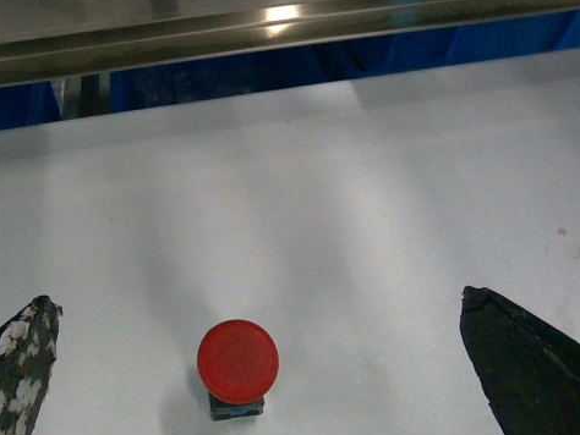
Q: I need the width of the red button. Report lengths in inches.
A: 1.5
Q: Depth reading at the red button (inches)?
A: 8.9
